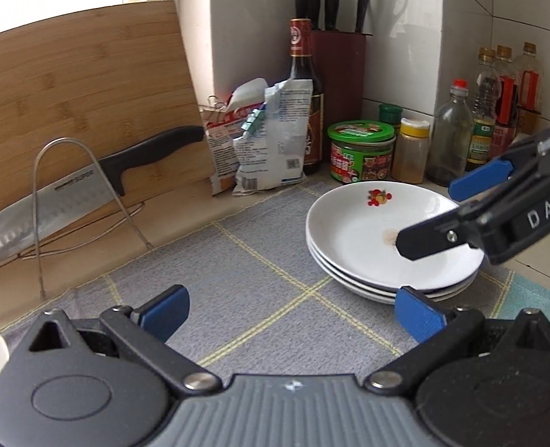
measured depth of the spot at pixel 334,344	24 centimetres
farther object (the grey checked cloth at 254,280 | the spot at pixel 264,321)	the grey checked cloth at 254,280
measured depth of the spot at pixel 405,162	46 centimetres
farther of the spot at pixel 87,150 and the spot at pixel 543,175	the spot at pixel 87,150
